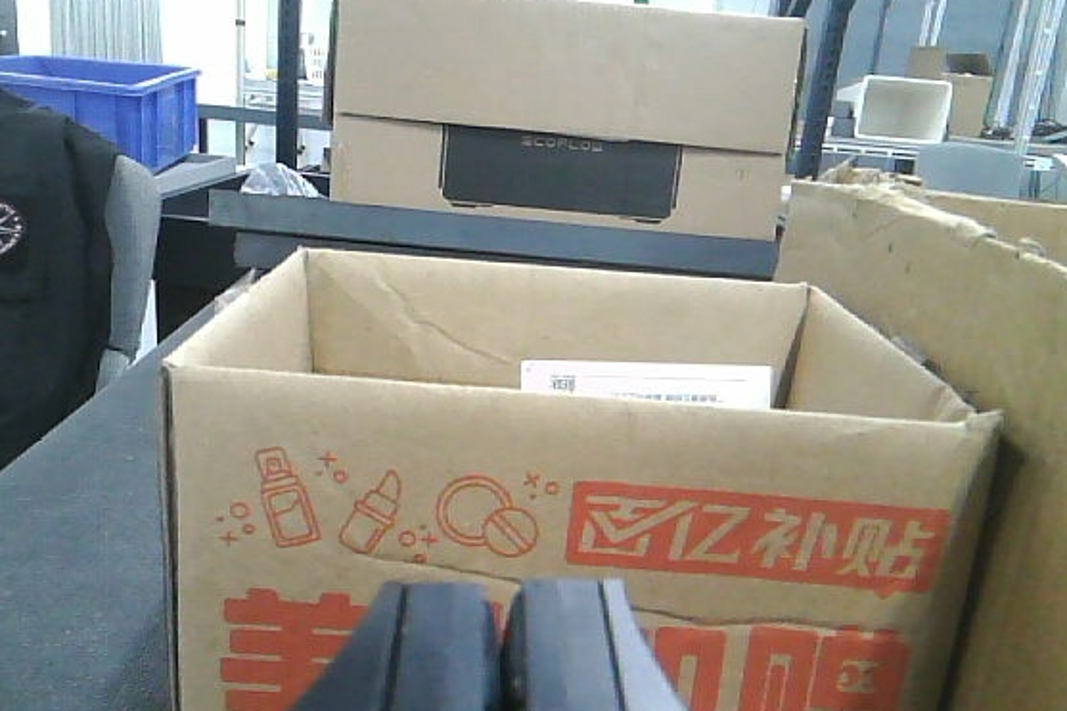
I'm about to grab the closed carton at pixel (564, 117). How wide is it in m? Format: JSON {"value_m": 0.201}
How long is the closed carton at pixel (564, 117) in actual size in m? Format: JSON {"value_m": 0.450}
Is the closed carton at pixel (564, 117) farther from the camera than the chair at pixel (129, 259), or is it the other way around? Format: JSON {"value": "chair"}
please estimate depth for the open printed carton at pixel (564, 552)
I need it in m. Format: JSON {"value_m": 0.238}
